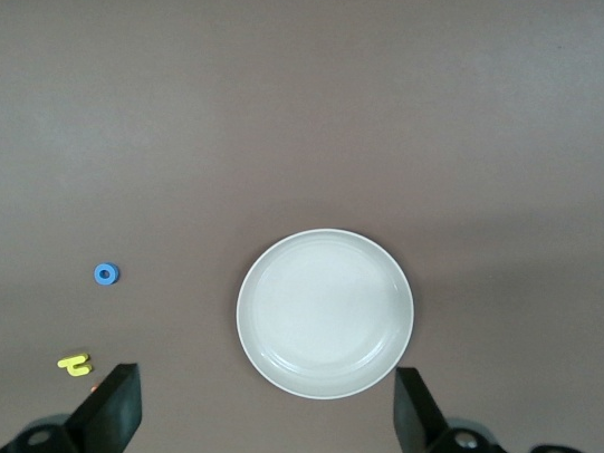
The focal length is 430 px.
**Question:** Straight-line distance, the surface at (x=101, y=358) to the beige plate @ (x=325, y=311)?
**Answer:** 27.3 cm

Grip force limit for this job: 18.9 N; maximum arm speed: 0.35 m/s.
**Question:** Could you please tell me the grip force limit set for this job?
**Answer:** 18.9 N

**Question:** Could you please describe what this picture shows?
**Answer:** A round white plate rests on a plain grey-brown surface, with a small blue ring-like object and a small yellow piece to its left and two dark gripper fingers at the bottom edge.

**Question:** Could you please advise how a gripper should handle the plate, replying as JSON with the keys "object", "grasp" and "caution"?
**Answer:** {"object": "plate", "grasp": "pinch the rim gently from one side", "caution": "keep it level and move slowly, as it may be slippery or breakable"}

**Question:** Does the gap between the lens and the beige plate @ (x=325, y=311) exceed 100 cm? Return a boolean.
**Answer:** False

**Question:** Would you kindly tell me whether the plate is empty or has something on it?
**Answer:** The plate is empty.

